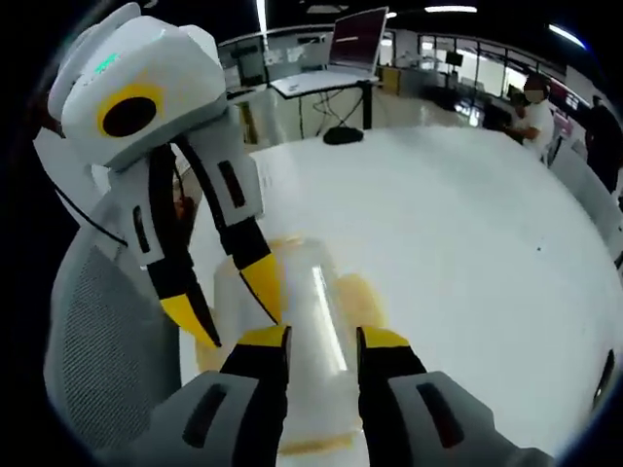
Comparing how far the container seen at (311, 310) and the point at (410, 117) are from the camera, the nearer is the container seen at (311, 310).
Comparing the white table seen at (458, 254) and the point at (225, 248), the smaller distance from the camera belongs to the point at (225, 248).
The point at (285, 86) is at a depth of 49 cm.
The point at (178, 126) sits 7 cm from the camera.
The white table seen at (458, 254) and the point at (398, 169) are 21 cm apart.
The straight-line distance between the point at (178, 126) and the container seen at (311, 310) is 20 cm.
